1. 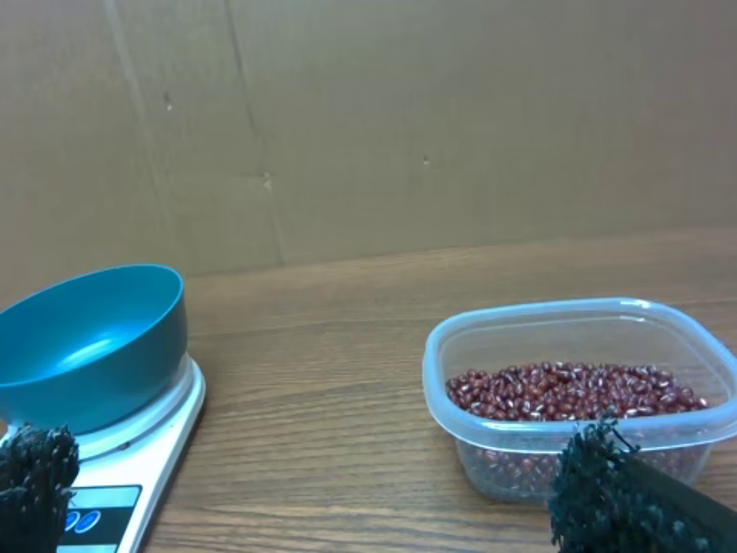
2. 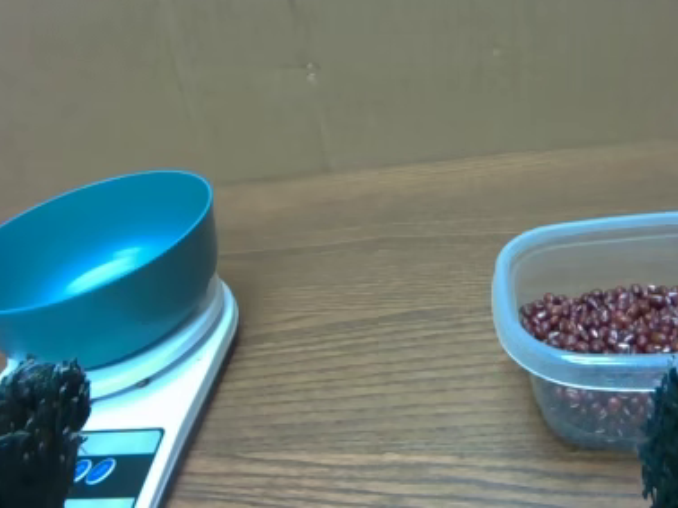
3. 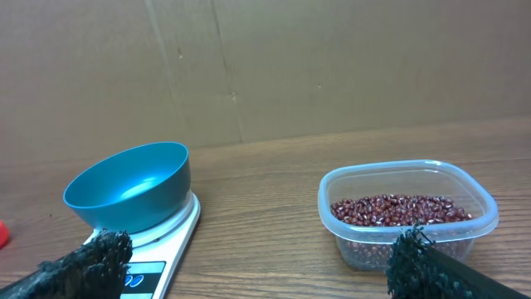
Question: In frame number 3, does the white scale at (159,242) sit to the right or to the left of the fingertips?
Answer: left

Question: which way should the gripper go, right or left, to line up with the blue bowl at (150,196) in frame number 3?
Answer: left

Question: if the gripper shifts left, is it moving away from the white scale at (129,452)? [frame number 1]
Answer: no

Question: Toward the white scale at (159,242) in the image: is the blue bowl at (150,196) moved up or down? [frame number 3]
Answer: down

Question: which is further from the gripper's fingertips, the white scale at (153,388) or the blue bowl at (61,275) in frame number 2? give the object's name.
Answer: the blue bowl

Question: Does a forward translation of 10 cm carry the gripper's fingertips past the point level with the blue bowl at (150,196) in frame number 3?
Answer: no

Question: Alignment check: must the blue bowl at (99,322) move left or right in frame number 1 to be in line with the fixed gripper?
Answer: right

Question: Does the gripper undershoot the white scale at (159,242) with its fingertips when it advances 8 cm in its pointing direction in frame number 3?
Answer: yes

